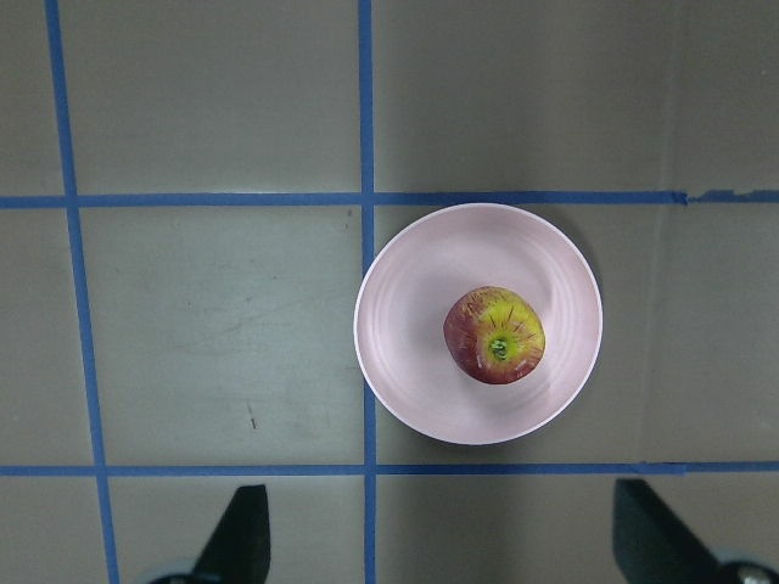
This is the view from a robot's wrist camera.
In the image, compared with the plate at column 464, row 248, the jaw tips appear lower.
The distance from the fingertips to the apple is 25.2 cm.
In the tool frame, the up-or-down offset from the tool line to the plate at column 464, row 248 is 6.2 cm up.
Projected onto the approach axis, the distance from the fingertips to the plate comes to 30.9 cm.
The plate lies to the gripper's right.
